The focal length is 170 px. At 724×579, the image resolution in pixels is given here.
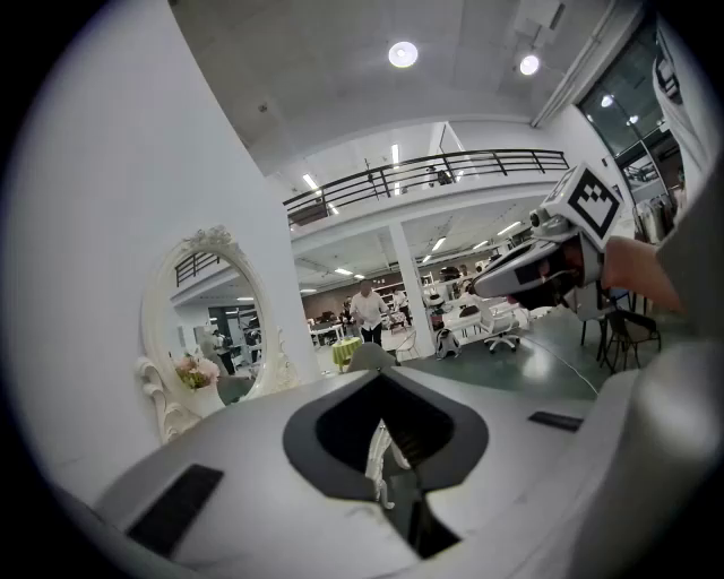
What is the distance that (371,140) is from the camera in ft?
11.135

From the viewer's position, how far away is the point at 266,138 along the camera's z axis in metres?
2.794

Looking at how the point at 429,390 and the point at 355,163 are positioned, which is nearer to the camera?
the point at 429,390

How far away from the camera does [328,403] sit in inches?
2.65

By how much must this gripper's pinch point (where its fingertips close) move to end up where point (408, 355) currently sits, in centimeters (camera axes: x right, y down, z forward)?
(63.5, 122.6, 276.5)

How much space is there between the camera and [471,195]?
8.767 feet

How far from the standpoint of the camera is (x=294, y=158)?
3.337 meters

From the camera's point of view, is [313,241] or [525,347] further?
[313,241]

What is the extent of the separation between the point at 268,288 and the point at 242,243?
0.247 metres

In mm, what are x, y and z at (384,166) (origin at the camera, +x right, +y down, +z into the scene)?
(227, -2396, 3086)

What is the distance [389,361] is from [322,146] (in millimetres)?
4400

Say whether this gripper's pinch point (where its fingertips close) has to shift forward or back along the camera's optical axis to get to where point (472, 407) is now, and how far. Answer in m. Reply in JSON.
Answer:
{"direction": "back", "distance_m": 0.054}

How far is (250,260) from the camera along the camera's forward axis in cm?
66.6

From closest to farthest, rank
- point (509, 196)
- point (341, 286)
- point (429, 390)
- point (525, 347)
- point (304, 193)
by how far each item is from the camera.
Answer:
point (429, 390) → point (525, 347) → point (509, 196) → point (304, 193) → point (341, 286)

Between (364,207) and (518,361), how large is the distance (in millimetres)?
3226

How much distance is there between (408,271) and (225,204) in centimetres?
254.9

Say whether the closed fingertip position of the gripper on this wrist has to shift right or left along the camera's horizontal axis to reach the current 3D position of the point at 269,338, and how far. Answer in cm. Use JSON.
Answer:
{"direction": "left", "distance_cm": 48.3}

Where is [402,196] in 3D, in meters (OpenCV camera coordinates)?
(0.511, -1.538, 2.774)

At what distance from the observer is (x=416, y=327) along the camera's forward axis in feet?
8.930

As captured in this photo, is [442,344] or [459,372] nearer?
[459,372]

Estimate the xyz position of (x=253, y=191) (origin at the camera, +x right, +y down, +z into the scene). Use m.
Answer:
(-0.666, -0.519, 0.776)

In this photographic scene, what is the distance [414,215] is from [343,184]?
171.8 centimetres

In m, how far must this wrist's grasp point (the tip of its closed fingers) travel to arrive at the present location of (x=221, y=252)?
0.749

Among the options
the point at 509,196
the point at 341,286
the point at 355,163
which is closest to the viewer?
the point at 509,196

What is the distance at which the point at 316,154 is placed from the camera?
3464 mm

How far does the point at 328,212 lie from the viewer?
3.225 m

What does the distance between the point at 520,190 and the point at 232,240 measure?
14.333ft
